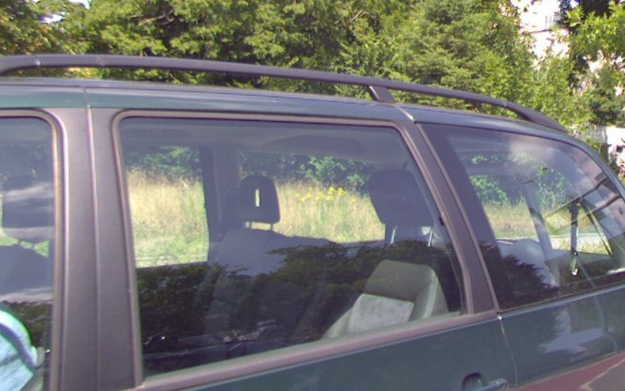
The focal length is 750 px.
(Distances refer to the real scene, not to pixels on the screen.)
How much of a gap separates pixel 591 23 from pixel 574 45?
0.53 meters

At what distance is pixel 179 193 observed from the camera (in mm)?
1716

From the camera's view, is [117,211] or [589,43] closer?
[117,211]

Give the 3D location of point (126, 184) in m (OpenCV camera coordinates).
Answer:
(-0.38, -0.02, 1.66)

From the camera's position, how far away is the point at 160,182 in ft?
5.76

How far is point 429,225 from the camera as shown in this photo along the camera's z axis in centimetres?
374

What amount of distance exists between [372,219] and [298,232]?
0.65m

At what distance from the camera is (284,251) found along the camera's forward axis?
3.46 metres

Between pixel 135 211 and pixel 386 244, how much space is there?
7.11 feet

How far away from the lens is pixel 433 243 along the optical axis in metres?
3.66

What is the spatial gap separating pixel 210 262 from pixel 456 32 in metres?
18.0

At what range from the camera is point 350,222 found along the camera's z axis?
87.3 inches

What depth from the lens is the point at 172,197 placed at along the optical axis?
1767mm

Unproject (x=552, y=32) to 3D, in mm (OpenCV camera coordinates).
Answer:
(2907, -1903, 8779)

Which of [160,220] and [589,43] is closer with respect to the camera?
[160,220]

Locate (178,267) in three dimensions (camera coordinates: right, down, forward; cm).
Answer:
(-54, 28, 322)

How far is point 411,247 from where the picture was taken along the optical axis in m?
3.77

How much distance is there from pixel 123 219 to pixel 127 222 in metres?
0.10

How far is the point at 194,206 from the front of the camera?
5.59 feet

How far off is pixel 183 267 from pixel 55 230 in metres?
0.82
